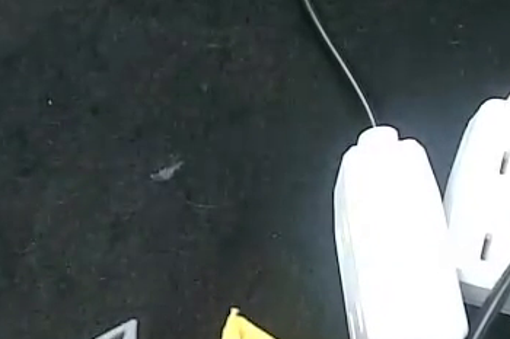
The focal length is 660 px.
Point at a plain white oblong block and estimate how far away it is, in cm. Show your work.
Position in the image: (405, 310)
Opposite edges: (337, 254), (448, 237)
Apparent span = √((448 - 337)² + (254 - 237)²) = 112 px
Actual span ≈ 2.4 cm
Depth = focal length · actual span / apparent span = 660 · 2.4 / 112 = 14.1 cm
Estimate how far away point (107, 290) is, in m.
0.17
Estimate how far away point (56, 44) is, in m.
0.19
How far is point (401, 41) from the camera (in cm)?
18.1
